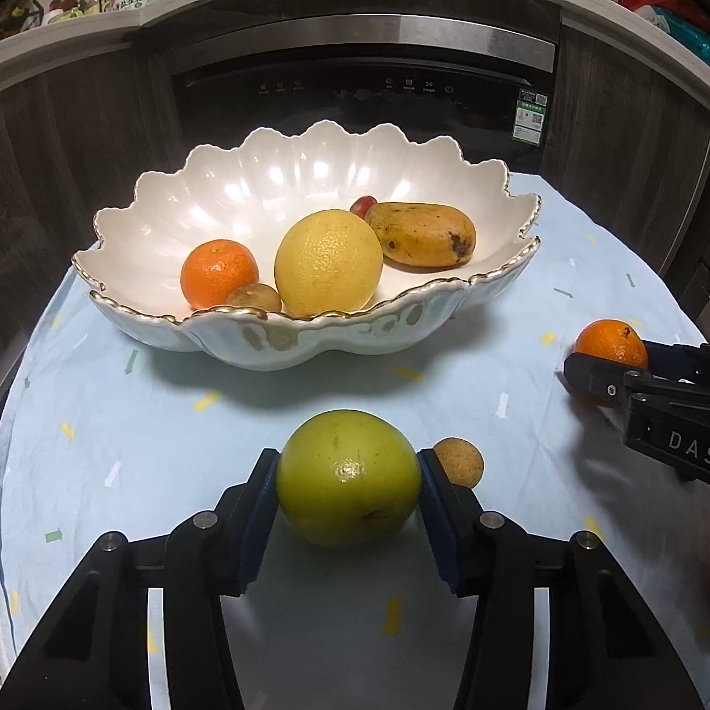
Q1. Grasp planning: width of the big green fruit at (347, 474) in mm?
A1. 44

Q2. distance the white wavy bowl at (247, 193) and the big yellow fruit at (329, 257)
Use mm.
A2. 173

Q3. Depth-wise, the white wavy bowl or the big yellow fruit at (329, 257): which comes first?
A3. big yellow fruit

